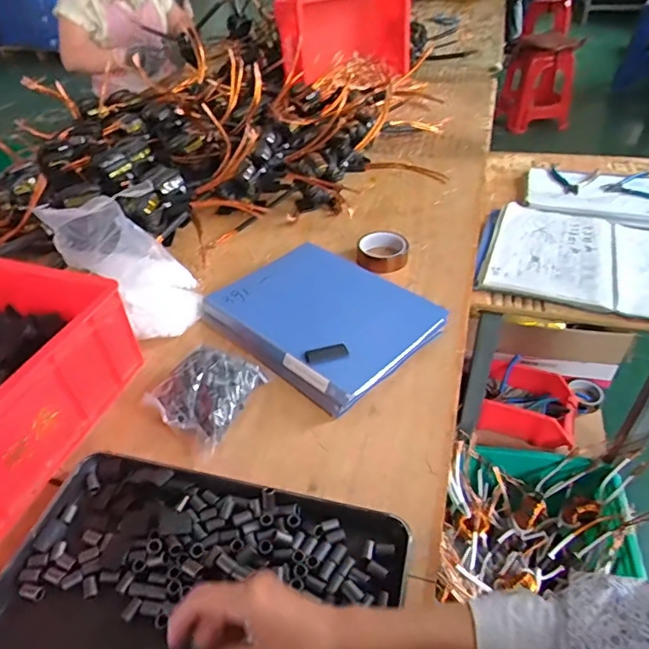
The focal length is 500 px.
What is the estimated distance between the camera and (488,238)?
1031 millimetres

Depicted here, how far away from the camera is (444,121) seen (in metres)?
1.342

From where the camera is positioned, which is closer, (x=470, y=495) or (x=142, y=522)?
(x=142, y=522)

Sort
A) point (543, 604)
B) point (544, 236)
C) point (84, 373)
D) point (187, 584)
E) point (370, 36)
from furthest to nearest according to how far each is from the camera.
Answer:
point (370, 36) > point (544, 236) > point (84, 373) > point (187, 584) > point (543, 604)

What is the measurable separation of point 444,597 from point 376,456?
2.116 feet

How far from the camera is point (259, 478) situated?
603 millimetres

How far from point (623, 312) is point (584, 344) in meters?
0.436

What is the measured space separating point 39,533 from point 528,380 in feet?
3.671

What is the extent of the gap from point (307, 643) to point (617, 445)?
102.7 centimetres

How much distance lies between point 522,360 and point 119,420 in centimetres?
104.2

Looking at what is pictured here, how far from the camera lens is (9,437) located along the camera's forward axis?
547mm

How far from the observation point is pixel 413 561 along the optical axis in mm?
515

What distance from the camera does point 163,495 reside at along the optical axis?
564mm

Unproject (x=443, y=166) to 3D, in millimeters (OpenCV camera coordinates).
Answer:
(271, -360, 1147)

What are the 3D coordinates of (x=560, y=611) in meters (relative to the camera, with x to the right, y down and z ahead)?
(0.188, 0.229, 0.403)

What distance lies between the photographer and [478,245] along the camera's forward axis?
3.211 feet

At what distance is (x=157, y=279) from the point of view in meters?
0.839

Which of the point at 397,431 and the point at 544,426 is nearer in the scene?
the point at 397,431

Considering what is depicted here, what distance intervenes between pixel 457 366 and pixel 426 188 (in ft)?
1.700

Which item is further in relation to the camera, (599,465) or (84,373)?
(599,465)

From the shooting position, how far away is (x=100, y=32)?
1.843 m

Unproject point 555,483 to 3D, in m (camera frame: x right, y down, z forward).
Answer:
(0.538, 0.370, 1.173)

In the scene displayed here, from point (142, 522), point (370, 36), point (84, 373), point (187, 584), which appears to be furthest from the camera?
point (370, 36)
